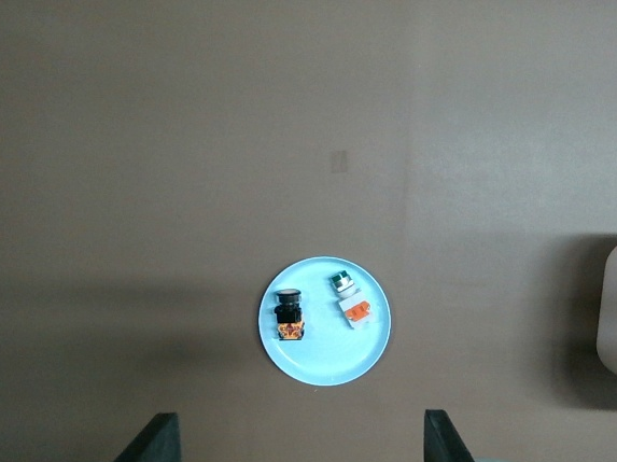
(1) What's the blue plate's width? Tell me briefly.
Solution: Something like 0.184 metres.
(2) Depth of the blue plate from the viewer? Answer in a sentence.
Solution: That's 0.595 metres.
